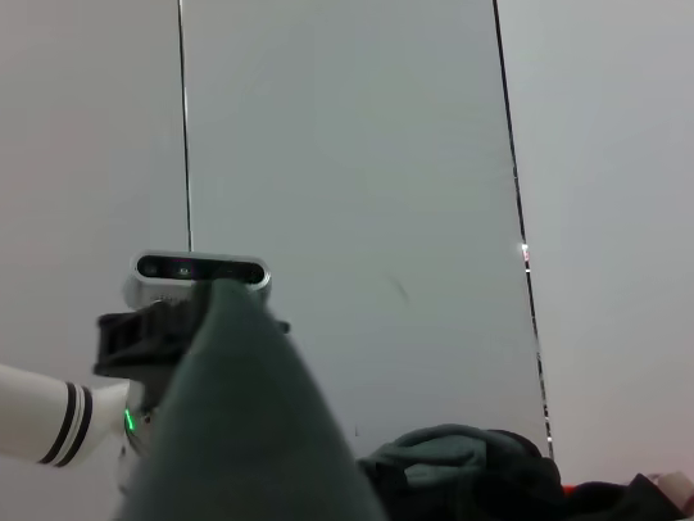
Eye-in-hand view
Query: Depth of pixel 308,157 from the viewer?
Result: 87.6 cm
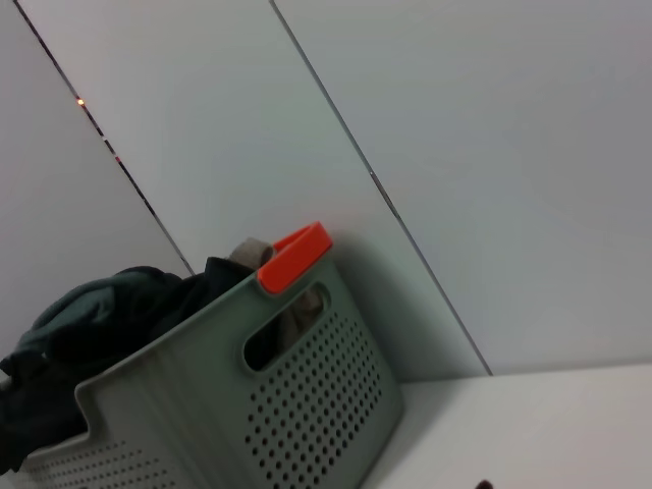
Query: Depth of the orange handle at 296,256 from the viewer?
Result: 50.4 cm
